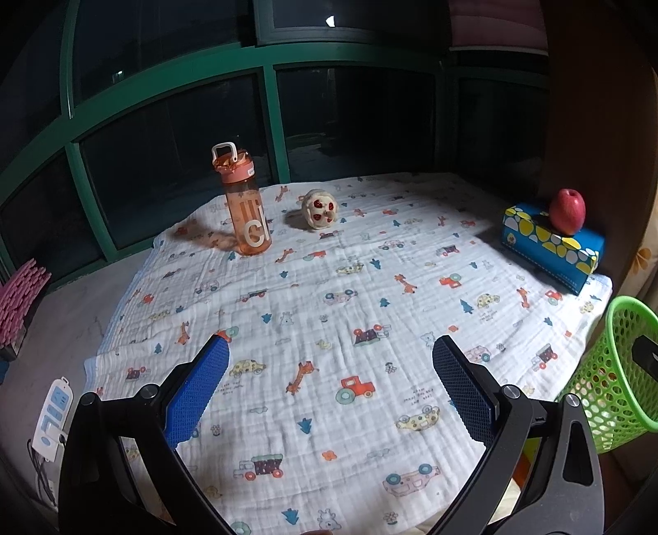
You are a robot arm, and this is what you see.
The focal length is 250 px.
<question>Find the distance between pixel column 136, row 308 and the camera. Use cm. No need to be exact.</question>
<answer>About 40 cm.</answer>
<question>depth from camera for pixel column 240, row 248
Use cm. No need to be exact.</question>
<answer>Estimated at 52 cm.</answer>
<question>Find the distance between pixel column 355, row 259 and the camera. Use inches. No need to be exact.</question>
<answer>Maybe 18 in.</answer>
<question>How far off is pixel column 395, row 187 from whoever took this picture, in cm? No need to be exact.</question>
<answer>That's 75 cm.</answer>
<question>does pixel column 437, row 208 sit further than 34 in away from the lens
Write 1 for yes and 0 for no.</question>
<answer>0</answer>
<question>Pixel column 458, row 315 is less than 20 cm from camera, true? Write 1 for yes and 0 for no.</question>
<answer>0</answer>
